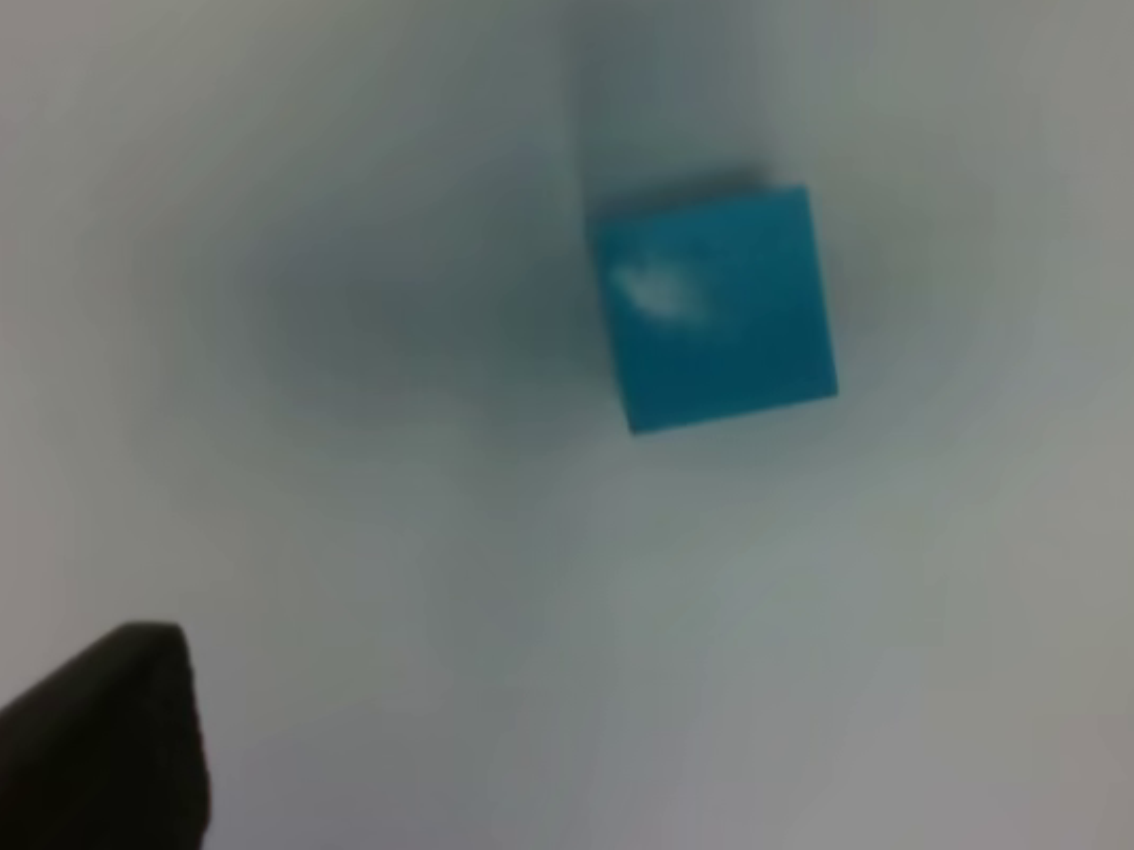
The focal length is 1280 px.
Width-wise, the blue cube comes in at 41 mm.
The estimated depth of the blue cube from the camera is 238 mm.
